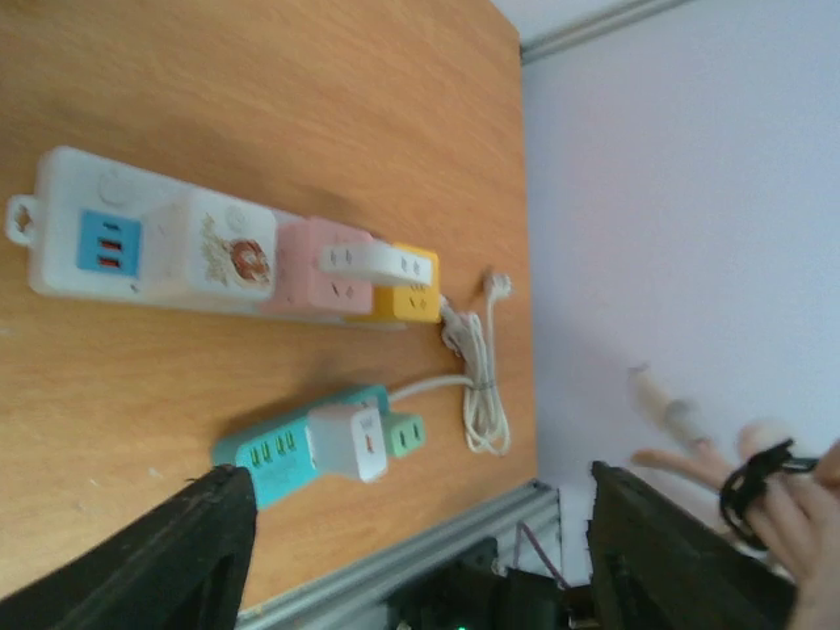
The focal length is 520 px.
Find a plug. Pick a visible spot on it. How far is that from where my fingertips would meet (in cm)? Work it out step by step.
Where the fingertips would meet: at (419, 493), depth ≈ 9.5 cm
Plug: at (403, 429), depth ≈ 41.0 cm
Forward = object depth − fingertip depth = 41.0 − 9.5 = 31.5 cm
Right of the fingertips ≈ -1.0 cm
Down from the fingertips ≈ 6.1 cm
Total distance = √(forward² + right² + down²) = √(31.5² + (-1.0)² + 6.1²) = 32.1 cm
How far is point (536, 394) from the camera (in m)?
0.829
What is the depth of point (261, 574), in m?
0.384
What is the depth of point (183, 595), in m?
0.072
